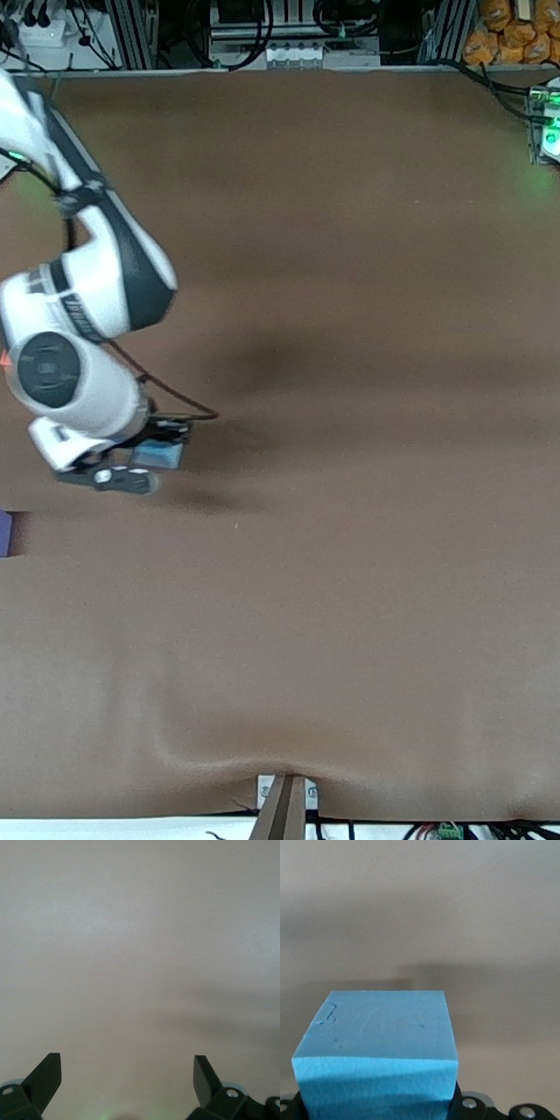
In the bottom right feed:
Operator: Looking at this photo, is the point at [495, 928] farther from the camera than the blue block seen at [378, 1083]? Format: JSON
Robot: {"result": true}
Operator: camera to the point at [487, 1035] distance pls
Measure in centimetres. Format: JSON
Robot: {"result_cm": 23.3}
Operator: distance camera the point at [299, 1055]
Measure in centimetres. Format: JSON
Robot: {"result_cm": 11.2}
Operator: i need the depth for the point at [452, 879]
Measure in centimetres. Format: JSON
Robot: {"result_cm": 19.6}
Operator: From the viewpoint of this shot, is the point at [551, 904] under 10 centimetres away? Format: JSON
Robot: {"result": false}
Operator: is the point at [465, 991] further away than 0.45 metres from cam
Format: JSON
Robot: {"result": false}
